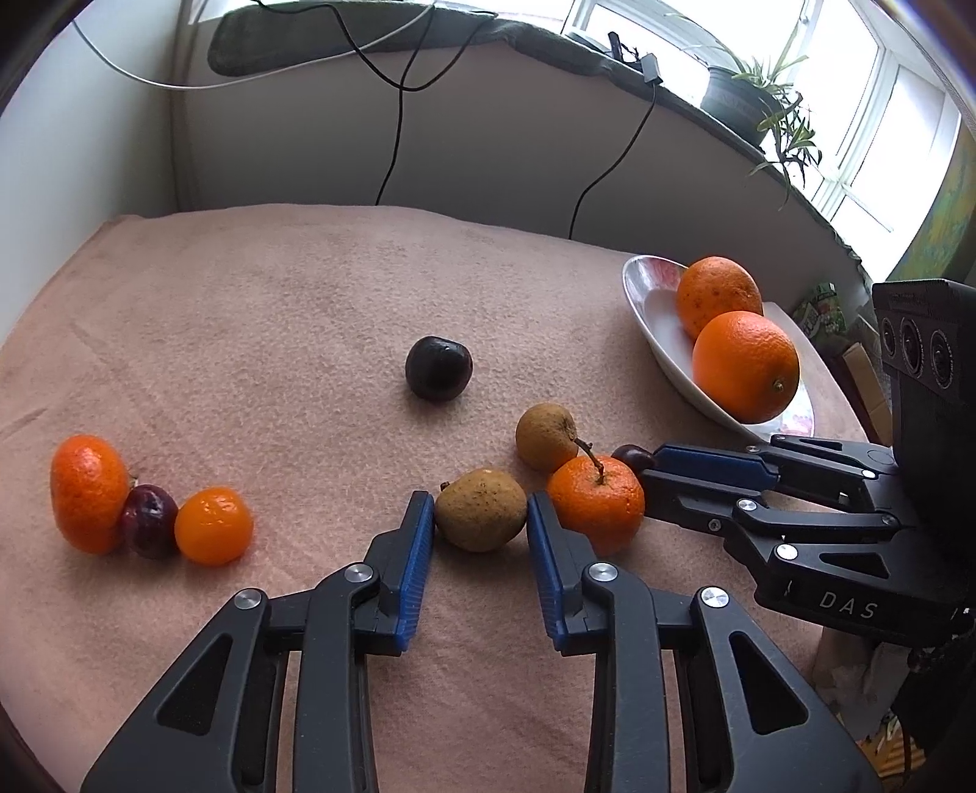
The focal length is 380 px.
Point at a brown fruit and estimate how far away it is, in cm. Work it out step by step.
Position in the image: (479, 510)
Endpoints: (440, 531), (523, 490)
Apparent span = √((523 - 440)² + (531 - 490)²) = 93 px
True span ≈ 2.9 cm
Depth = focal length × true span / apparent span = 380 × 2.9 / 93 = 11.8 cm
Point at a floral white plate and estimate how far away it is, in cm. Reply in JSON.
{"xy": [652, 279], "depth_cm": 24.5}
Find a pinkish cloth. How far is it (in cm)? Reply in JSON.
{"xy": [235, 348], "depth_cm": 14.5}
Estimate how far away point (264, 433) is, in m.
0.128
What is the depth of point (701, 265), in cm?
22.0
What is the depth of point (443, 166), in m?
0.347
